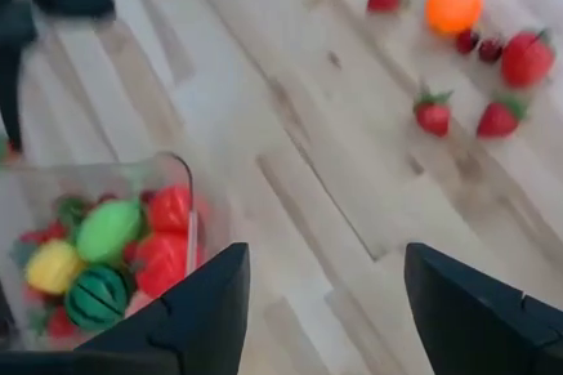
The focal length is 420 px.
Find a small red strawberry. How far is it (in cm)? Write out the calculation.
Pixel: (504, 112)
Endpoints: (482, 117), (524, 117)
Size in the image = 524 - 482 = 42 px
Physical size ≈ 3.8 cm
Depth = focal length · physical size / size in the image = 420 · 3.8 / 42 = 38.0 cm
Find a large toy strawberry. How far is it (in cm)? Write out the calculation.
Pixel: (527, 61)
Endpoints: (528, 31), (528, 86)
Size in the image = 86 - 31 = 55 px
Physical size ≈ 4.8 cm
Depth = focal length · physical size / size in the image = 420 · 4.8 / 55 = 36.7 cm
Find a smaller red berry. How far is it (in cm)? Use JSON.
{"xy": [468, 40], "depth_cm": 40.3}
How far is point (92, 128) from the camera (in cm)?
49.3
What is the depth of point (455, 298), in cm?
8.1
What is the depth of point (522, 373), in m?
0.062
